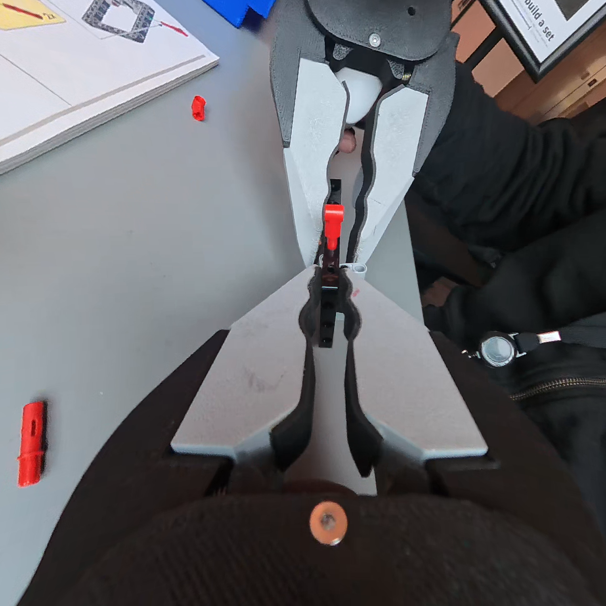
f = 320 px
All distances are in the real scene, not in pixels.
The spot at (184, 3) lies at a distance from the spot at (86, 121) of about 8.2 inches.
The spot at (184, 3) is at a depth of 11.3 inches.
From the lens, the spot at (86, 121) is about 6.7 inches away.
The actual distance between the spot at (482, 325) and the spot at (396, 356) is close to 10.6 inches.
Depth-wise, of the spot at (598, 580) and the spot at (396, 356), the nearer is the spot at (598, 580).
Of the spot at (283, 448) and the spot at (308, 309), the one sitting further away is the spot at (308, 309).
